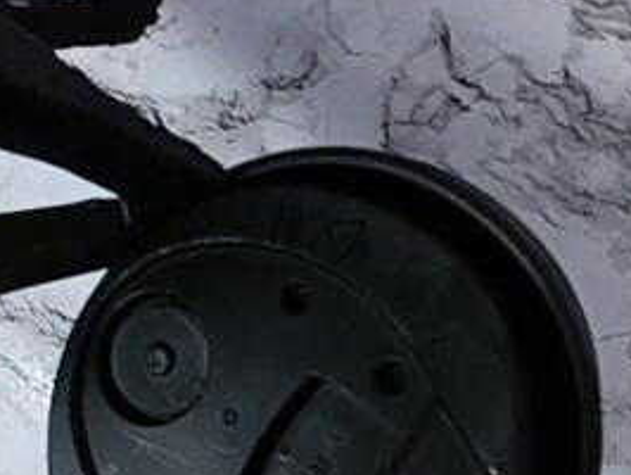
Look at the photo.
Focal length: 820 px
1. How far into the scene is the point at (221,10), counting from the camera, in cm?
26.2 cm
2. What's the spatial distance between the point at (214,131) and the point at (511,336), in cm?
16.6 cm
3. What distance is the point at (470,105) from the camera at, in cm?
23.7 cm
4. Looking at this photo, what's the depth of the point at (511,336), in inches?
4.2 in
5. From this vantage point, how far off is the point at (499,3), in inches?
9.5 in
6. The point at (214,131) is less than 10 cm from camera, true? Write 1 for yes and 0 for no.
0
